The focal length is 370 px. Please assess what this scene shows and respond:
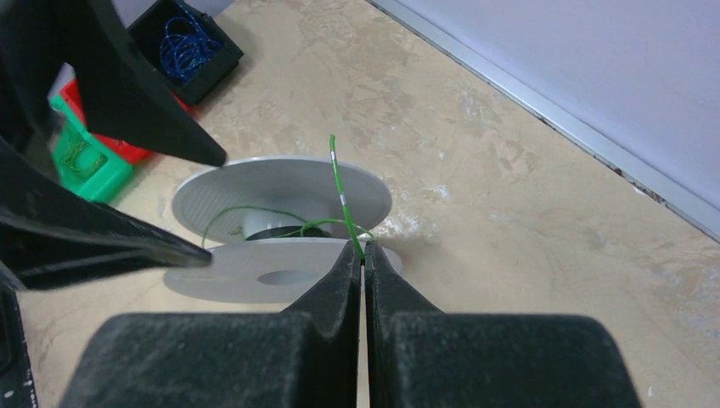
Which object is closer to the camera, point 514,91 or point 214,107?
point 514,91

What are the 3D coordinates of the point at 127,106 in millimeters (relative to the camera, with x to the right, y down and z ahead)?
(-126, -54, 192)

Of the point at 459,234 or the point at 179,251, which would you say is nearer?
the point at 179,251

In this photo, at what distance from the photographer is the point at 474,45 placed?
19.39 inches

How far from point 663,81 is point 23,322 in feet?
2.73

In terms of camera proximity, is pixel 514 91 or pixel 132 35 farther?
pixel 132 35

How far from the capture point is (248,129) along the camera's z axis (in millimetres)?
544

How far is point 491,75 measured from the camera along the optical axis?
18.46 inches

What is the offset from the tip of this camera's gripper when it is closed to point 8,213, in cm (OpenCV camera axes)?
(-11.1, -1.4, -3.5)

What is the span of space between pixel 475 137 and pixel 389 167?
0.359 feet

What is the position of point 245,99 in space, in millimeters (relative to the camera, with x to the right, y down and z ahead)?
(-188, -171, 570)

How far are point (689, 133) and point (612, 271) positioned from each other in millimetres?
142

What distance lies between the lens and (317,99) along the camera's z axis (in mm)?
529

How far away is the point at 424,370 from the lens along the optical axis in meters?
0.03

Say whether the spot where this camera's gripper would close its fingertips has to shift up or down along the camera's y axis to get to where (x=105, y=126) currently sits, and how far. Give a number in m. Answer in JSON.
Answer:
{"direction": "up", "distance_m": 0.062}

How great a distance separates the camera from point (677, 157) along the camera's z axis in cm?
35.8

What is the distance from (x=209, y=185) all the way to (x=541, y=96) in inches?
15.19

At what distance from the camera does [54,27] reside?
0.15m

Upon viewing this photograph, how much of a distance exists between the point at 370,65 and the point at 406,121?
116mm

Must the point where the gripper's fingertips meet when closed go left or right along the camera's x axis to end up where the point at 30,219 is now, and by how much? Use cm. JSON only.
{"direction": "left", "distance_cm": 11.1}

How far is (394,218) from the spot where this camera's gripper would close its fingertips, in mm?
281

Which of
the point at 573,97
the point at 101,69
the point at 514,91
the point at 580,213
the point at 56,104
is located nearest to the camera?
the point at 101,69

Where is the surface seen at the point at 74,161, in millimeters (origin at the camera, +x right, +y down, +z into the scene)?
(-503, -84, 627)

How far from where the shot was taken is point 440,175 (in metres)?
0.43

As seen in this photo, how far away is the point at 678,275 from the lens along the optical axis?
0.33m

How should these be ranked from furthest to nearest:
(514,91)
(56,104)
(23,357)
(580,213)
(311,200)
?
1. (56,104)
2. (23,357)
3. (514,91)
4. (580,213)
5. (311,200)

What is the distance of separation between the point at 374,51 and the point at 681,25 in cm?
35.5
